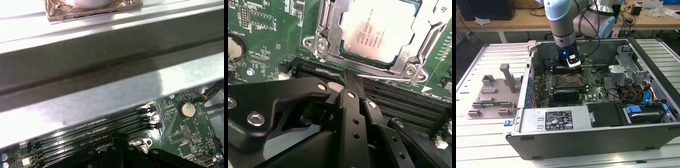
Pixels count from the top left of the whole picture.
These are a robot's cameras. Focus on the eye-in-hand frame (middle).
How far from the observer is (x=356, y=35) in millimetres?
141

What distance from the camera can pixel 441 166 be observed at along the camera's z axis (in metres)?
0.10

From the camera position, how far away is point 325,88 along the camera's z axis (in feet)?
0.38

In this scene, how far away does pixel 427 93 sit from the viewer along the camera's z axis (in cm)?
16.6

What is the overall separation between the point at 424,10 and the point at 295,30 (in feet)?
0.30

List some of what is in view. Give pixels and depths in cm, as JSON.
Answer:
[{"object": "coin battery", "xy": [233, 47], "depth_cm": 16.8}, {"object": "cpu", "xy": [376, 25], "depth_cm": 13.5}]

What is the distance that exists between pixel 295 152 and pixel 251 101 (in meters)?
0.03

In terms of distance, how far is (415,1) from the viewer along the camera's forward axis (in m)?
0.12

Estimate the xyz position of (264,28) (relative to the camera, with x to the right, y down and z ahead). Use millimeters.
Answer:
(-61, -46, 160)

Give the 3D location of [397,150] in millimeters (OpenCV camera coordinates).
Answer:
(26, 30, 88)

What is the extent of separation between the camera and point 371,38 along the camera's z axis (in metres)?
0.14

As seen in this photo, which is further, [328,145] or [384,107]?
[384,107]

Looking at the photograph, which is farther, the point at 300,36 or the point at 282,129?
the point at 300,36

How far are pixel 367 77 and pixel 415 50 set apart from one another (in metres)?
0.04

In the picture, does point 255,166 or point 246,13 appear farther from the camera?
point 246,13

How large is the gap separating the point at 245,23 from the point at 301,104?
100 mm

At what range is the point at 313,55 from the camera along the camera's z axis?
0.16 m

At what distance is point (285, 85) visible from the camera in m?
0.10
